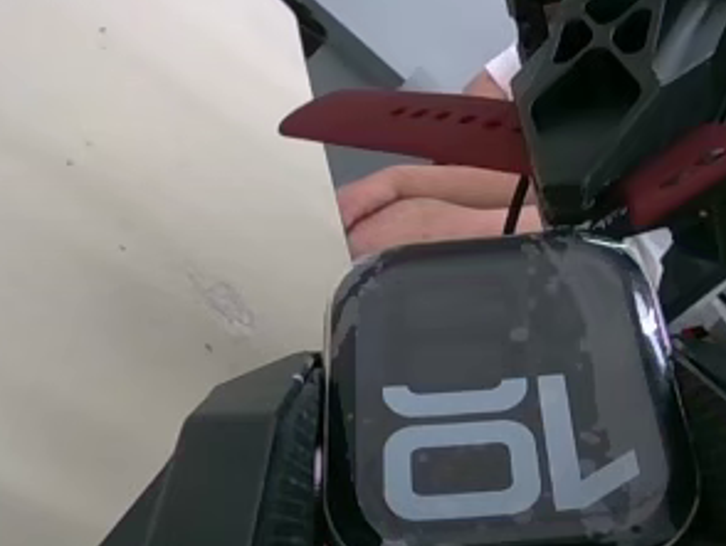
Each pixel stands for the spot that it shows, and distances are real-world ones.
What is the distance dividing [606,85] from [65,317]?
143mm

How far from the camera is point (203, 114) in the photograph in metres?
0.371

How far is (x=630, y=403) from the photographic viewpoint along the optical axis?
0.287ft

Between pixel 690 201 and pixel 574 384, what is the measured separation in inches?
1.55

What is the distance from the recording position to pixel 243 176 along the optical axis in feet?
1.167

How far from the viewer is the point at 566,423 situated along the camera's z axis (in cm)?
8.7

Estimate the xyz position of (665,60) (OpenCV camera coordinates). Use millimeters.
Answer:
(40, -28, 128)

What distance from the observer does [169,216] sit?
0.294m

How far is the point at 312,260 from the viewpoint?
1.138 feet

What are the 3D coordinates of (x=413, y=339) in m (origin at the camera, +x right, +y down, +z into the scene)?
(0.005, 0.007, 0.095)

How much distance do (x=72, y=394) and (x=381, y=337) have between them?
0.129 meters

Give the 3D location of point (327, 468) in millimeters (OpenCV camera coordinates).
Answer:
(-3, 18, 88)

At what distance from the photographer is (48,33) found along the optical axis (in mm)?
320

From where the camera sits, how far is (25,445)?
18.7cm

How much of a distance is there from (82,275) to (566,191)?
6.15 inches

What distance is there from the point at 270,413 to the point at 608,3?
0.291ft

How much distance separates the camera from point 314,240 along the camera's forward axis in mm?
362
